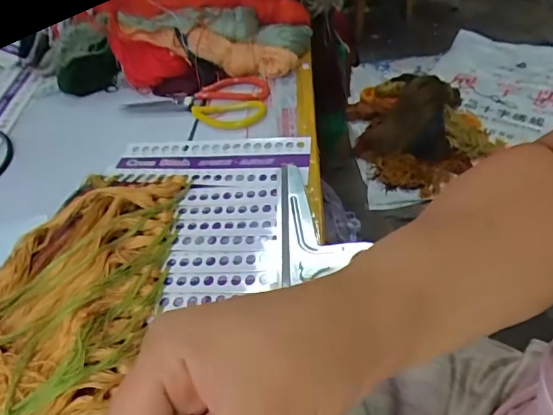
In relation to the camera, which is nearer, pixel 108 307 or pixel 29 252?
pixel 108 307

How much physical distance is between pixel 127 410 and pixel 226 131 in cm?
47.7

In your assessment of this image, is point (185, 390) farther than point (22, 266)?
No

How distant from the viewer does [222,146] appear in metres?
0.572

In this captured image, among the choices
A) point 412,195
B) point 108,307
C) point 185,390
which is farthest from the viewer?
point 412,195

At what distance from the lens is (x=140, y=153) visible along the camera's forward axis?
59.4 cm

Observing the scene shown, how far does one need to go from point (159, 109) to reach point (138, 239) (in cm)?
25.3

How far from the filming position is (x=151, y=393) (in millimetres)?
155

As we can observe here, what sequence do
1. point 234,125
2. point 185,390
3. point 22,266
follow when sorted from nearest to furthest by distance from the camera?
1. point 185,390
2. point 22,266
3. point 234,125

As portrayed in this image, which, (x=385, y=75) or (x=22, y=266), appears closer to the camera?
(x=22, y=266)

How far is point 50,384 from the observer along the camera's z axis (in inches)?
13.79

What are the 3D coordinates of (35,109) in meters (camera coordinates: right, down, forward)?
(-0.365, -0.148, 0.687)

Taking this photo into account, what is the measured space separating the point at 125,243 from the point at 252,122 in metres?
0.243

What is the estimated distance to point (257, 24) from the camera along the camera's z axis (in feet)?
2.215

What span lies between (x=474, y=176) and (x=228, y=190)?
0.294 meters

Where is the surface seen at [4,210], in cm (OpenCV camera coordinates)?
(-32.1, 0.3, 53.6)

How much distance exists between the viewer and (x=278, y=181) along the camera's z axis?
0.518 m

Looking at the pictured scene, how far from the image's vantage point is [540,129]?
4.542 ft

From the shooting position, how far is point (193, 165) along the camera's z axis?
55.4 cm

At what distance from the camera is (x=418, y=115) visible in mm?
1335

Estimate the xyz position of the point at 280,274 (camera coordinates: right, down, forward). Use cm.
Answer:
(0.3, 6.4, 42.9)

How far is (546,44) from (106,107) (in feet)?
5.379

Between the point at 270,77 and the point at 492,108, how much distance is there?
1066 millimetres
